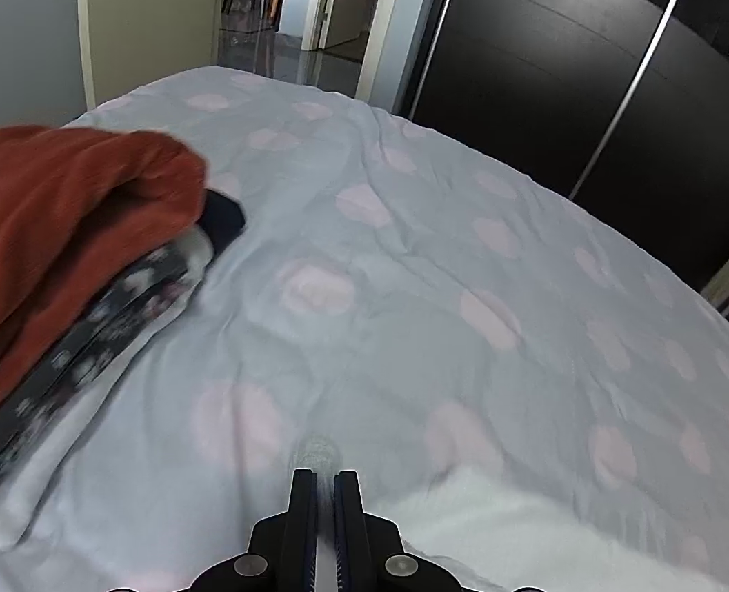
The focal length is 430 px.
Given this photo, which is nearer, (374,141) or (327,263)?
(327,263)

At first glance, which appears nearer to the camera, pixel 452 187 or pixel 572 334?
pixel 572 334

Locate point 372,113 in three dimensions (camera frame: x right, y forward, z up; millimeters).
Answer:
(20, 677, 310)

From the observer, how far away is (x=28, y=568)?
0.17 metres

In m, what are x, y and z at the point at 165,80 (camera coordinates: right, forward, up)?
(-0.347, 0.658, 0.417)

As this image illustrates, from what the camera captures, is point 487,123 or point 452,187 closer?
point 452,187

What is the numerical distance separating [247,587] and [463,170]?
623mm

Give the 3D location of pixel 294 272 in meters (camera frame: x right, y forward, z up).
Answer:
(-0.062, 0.379, 0.021)

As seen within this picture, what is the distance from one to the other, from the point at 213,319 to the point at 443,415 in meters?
0.20

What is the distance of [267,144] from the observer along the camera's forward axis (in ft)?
1.74

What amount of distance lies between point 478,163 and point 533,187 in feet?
0.32

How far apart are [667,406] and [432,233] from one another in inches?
13.90

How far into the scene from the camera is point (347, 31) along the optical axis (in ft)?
8.73

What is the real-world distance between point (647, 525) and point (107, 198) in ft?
1.74

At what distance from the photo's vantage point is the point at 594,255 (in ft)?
1.86

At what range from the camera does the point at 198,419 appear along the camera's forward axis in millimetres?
270

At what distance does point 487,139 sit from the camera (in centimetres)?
141.6

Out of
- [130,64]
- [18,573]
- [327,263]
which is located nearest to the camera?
[18,573]

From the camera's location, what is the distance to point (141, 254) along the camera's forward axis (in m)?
0.25

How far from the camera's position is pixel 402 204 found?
1.636 feet

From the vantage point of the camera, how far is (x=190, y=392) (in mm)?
282

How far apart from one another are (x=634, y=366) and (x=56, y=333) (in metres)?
0.56

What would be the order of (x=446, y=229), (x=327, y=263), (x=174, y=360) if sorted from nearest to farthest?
(x=174, y=360), (x=327, y=263), (x=446, y=229)
